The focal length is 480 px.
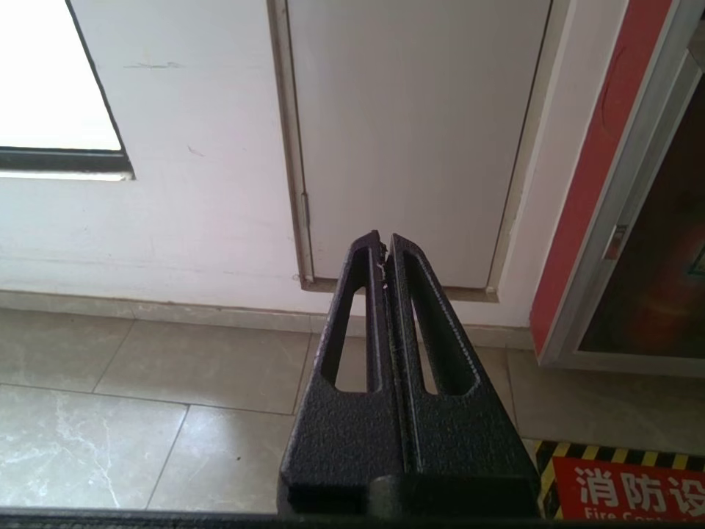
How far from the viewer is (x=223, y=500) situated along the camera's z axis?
115.3cm

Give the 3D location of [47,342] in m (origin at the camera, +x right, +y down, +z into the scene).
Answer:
(-0.998, 0.256, 1.538)

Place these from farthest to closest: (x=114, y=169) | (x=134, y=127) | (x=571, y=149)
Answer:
1. (x=114, y=169)
2. (x=134, y=127)
3. (x=571, y=149)

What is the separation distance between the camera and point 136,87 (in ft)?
3.507

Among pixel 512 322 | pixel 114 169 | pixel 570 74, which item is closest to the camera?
pixel 570 74

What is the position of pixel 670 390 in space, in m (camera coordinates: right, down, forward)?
(0.893, 0.354, 1.352)

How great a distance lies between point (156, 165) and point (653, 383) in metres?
1.484

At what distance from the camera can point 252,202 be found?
1.240 meters

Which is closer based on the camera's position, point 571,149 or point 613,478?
point 571,149

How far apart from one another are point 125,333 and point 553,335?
1.293 meters

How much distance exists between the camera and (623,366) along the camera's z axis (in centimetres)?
120.2

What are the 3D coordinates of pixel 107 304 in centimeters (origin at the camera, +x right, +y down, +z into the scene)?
(-81.4, 13.3, 157.3)

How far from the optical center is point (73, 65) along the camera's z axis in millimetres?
1128

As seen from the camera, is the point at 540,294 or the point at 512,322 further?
the point at 512,322

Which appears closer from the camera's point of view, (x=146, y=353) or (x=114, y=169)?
(x=114, y=169)

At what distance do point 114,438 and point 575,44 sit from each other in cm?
143.6

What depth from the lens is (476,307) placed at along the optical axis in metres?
1.398

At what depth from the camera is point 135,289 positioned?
1520 mm

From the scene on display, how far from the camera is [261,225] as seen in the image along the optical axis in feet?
4.229

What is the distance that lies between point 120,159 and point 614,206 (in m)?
1.174

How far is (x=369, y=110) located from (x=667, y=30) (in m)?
0.557

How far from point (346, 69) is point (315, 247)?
19.90 inches

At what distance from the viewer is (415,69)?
1005 millimetres
